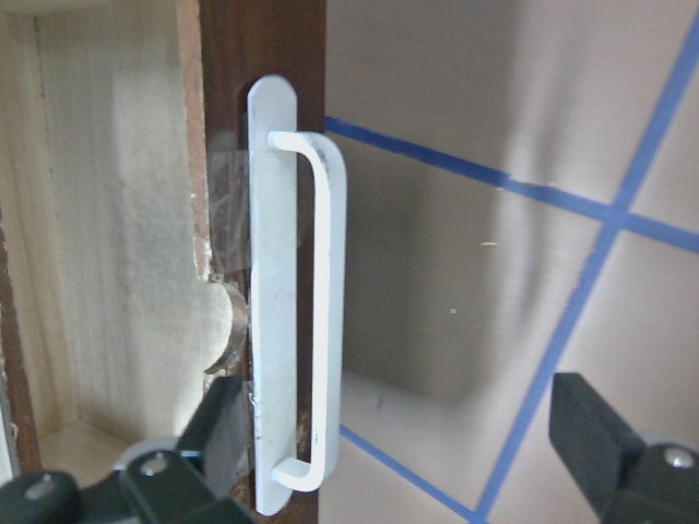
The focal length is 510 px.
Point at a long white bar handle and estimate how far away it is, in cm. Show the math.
Location: (275, 139)
Edges: (250, 296), (343, 294)
Span in pixels = √((343 − 250)² + (296 − 294)²) = 93 px
Actual span ≈ 3.7 cm
Depth = focal length × actual span / span in pixels = 510 × 3.7 / 93 = 20.3 cm
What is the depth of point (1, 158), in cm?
34.6
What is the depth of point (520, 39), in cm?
28.5
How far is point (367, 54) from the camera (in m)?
0.341
